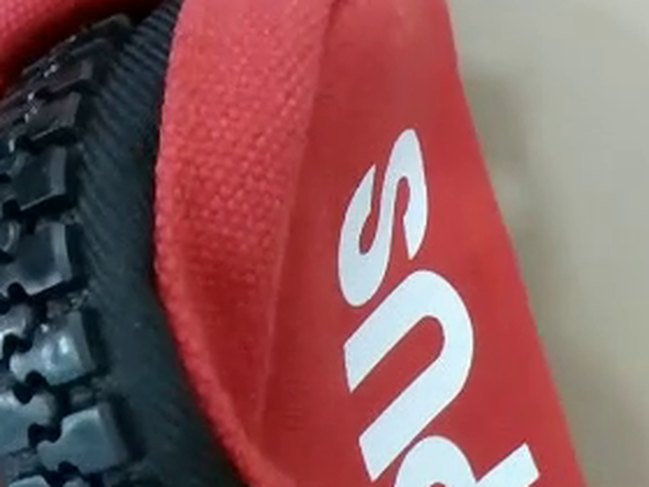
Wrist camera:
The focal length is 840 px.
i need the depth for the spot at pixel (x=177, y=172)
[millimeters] Depth: 75 mm.
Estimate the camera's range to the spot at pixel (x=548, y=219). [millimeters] The camera is 163 mm from the spot at pixel (x=548, y=219).
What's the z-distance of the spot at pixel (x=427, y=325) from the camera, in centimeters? I'd say 12.9 cm.
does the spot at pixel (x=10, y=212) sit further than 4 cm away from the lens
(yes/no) Yes.
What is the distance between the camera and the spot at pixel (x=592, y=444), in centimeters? Looks like 16.9 cm.
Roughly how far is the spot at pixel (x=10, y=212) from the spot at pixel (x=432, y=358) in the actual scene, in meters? About 0.074 m.
